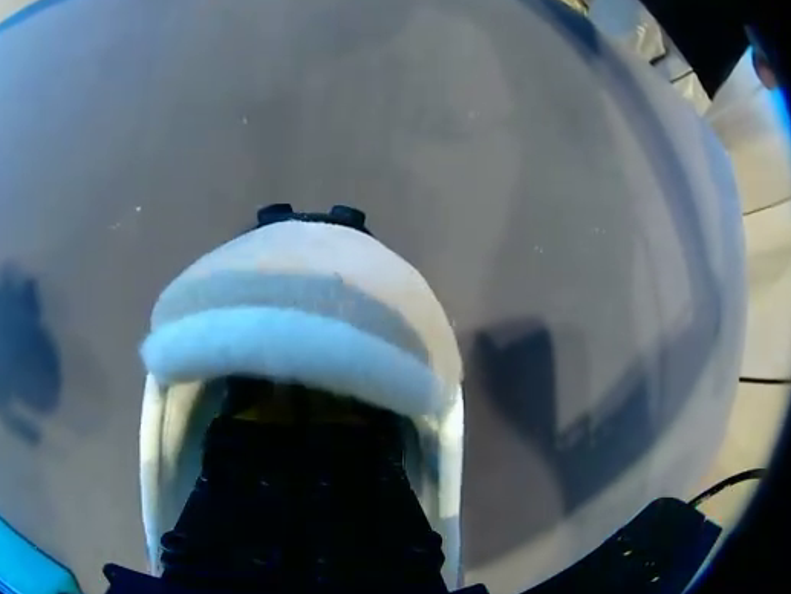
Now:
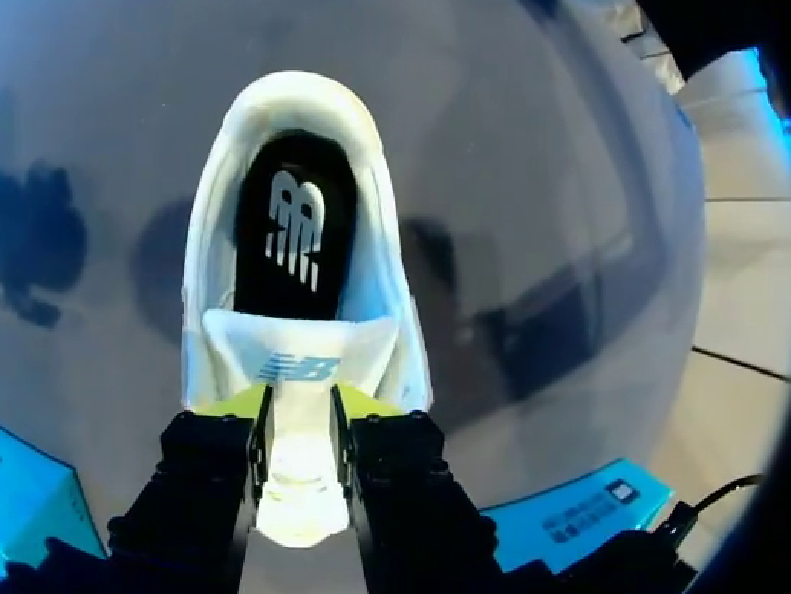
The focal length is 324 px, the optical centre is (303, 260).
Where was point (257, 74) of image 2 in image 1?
[255, 155]
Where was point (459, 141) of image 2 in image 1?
[524, 231]
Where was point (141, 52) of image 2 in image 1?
[114, 128]
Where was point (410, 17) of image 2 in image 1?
[448, 63]
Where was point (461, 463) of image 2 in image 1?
[504, 582]
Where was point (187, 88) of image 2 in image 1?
[165, 177]
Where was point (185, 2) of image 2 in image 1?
[166, 60]
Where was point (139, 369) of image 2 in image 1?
[132, 509]
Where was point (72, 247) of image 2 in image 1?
[47, 368]
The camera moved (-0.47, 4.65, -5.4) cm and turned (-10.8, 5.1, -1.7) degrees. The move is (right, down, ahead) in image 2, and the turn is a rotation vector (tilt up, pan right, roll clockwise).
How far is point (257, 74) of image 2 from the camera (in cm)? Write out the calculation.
In image 1: (255, 155)
Lens distortion: too large to triangulate
Estimated depth ≈ 20.1 cm
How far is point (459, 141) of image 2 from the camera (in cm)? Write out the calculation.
In image 1: (524, 231)
Lens distortion: too large to triangulate
Estimated depth ≈ 20.9 cm
